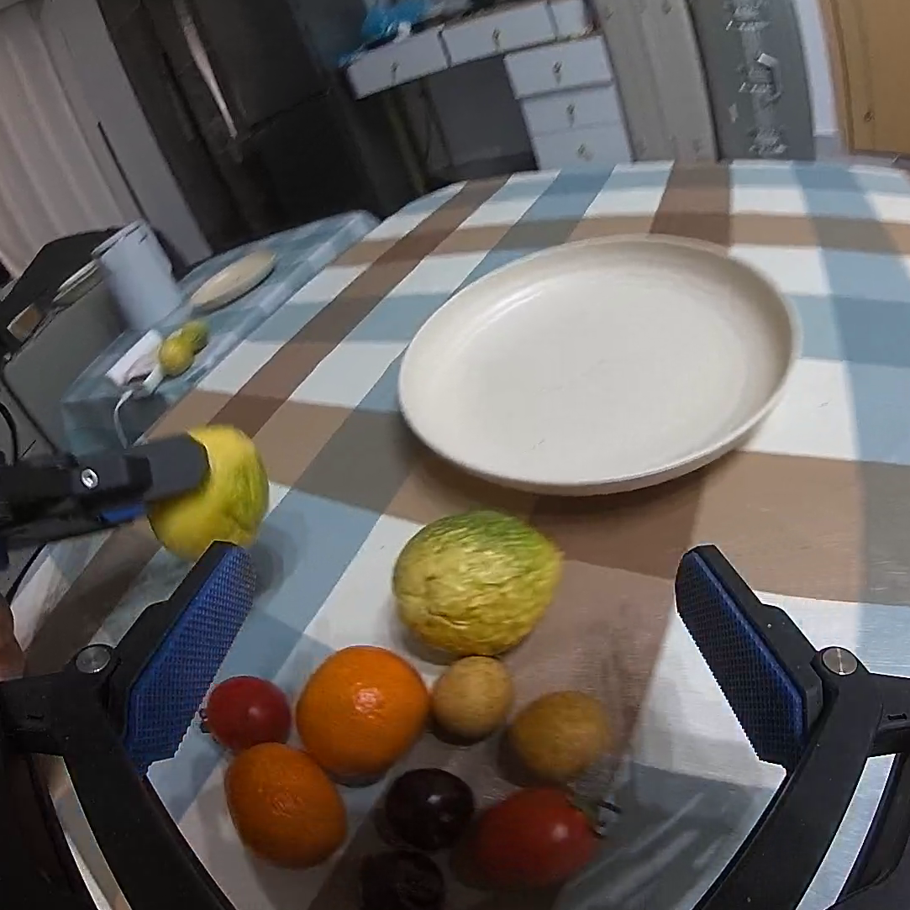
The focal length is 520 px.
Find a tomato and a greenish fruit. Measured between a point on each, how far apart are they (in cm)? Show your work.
Tomato: at (534, 837), depth ≈ 8.2 cm
Greenish fruit: at (479, 575), depth ≈ 13.1 cm
Difference in the image plane ≈ 4.9 cm
Depth difference = 13.1 − 8.2 = 4.9 cm
Straight-line distance = √(difference in the image plane² + depth difference²) = √(4.9² + 4.9²) = 6.9 cm
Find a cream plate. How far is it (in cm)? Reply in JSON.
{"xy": [614, 363], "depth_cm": 22.6}
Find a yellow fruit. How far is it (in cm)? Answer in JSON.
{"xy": [227, 507], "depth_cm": 16.3}
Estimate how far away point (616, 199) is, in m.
0.384
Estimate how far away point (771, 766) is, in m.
0.090
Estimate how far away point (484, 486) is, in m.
0.199
